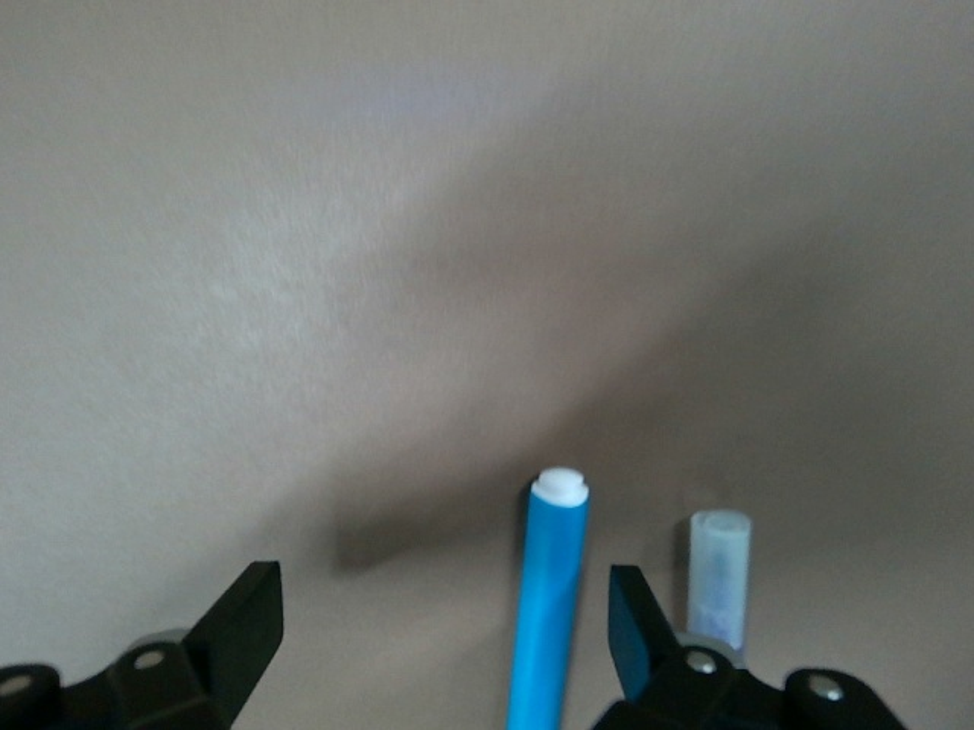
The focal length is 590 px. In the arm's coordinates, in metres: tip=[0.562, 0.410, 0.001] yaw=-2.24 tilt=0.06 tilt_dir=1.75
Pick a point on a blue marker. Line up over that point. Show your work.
Blue marker: at (547, 601)
Where the gripper would land: (455, 565)
Offset right in the picture ~ 0.026 m
Offset up in the picture ~ -0.004 m
Picture right, in the arm's axes = (cos(yaw), sin(yaw)) = (cos(-2.24), sin(-2.24)) = (-0.620, -0.784)
Picture up, in the arm's axes = (-sin(yaw), cos(yaw)) = (0.784, -0.620)
Move = offset right * picture right + offset up * picture up = 0.026 * (-0.620, -0.784) + (-0.004) * (0.784, -0.620) = (-0.019, -0.018) m
Target = tip + move = (0.562, 0.410) + (-0.019, -0.018) = (0.543, 0.392) m
Distance to move = sqrt((-0.019)**2 + (-0.018)**2) = 0.026 m
Already lined up (within 0.02 m)? 0.026 >= 0.02, so no
